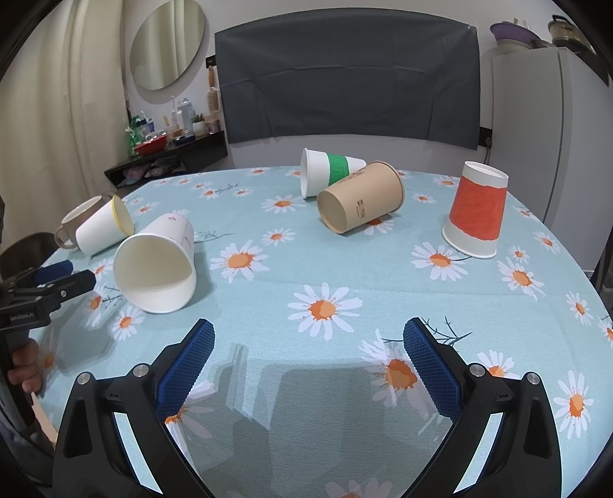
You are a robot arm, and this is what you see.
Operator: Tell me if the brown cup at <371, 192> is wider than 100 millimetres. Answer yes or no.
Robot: no
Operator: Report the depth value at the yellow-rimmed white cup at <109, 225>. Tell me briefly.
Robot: The camera is separated from the yellow-rimmed white cup at <109, 225> by 253 millimetres.
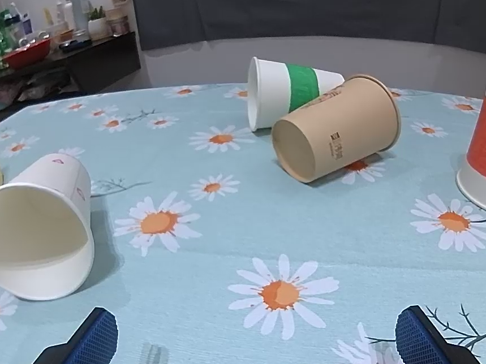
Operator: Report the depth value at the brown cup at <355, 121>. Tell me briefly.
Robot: The camera is separated from the brown cup at <355, 121> by 239 millimetres.
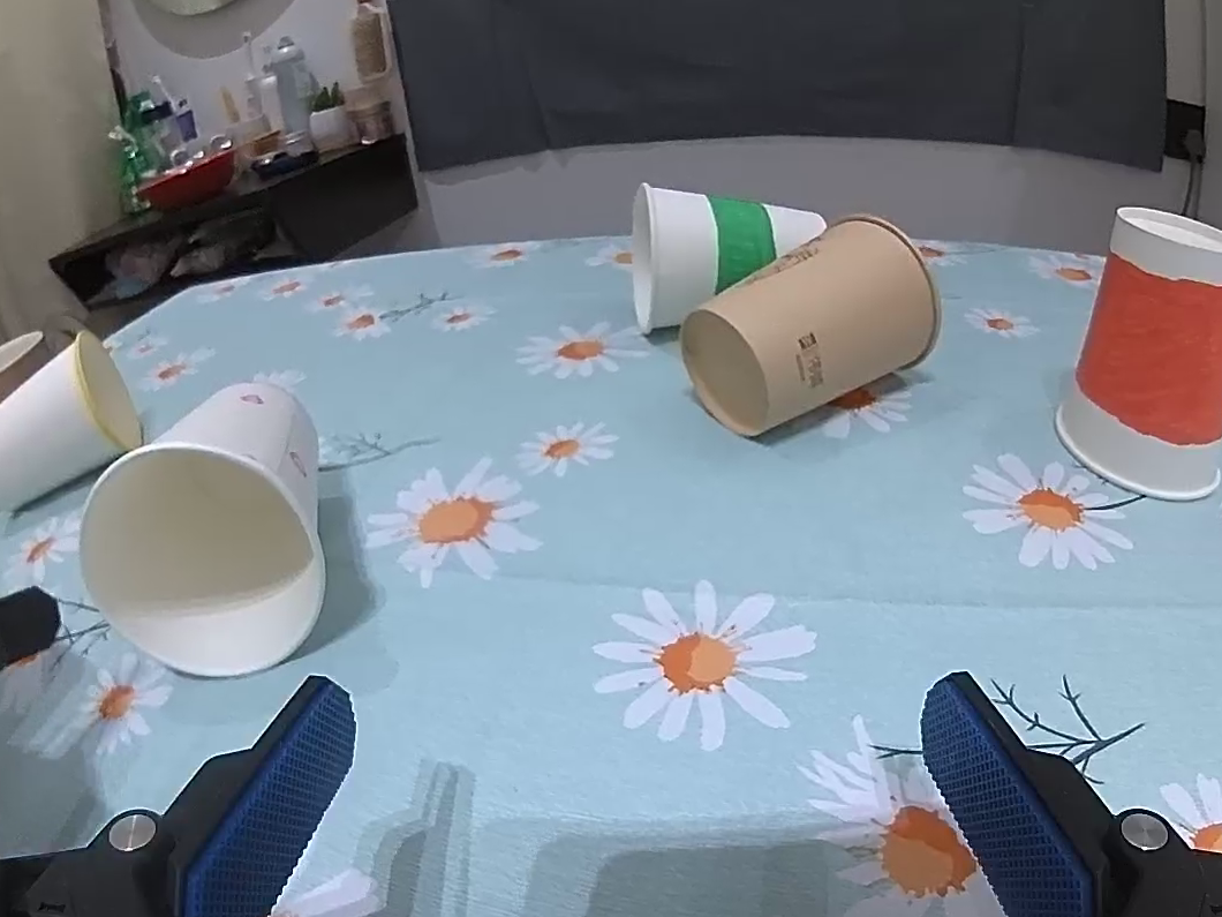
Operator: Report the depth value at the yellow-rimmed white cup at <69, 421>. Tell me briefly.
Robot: The camera is separated from the yellow-rimmed white cup at <69, 421> by 271 millimetres.
